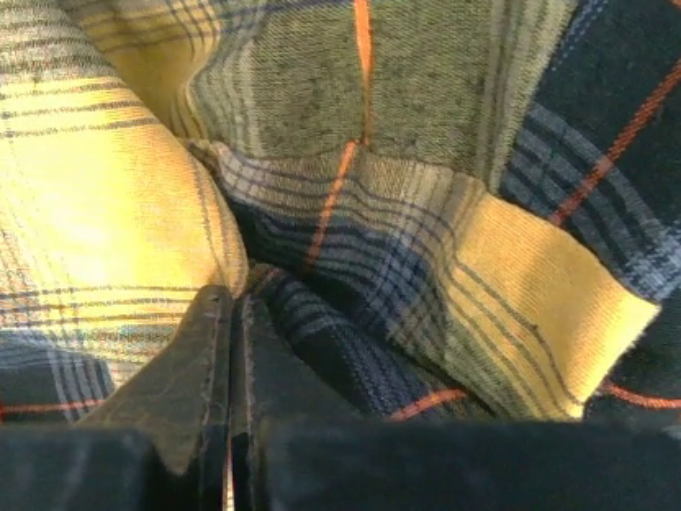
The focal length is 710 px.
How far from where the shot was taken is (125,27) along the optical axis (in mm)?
152

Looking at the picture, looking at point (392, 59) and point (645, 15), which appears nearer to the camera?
point (645, 15)

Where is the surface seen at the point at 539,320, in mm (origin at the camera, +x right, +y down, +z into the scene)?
(31, 10, 119)

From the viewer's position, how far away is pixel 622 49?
10.8 centimetres

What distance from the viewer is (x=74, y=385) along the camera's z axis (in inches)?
7.43

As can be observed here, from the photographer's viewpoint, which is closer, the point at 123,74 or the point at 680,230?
the point at 680,230

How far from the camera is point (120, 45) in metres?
0.153

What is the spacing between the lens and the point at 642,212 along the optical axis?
10.8 cm

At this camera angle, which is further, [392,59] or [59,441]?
[392,59]

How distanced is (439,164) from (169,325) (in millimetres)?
66

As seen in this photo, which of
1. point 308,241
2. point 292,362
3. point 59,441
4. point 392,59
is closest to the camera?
point 59,441

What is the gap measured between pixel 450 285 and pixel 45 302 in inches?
3.39

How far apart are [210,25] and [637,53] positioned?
3.34 inches

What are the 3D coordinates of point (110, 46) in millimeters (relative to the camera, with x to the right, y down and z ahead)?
(-52, -47, 153)

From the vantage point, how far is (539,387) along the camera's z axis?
0.393 feet

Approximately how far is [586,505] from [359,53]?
4.39 inches

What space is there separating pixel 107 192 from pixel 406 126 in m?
0.060

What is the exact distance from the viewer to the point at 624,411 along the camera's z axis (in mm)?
121

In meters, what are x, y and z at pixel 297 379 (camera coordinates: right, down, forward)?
(-0.006, 0.017, 0.097)

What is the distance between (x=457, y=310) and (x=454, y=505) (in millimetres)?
99

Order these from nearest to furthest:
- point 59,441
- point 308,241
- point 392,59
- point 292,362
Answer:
point 59,441 → point 292,362 → point 392,59 → point 308,241

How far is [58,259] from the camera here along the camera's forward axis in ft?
0.471

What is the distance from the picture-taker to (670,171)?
0.106 metres
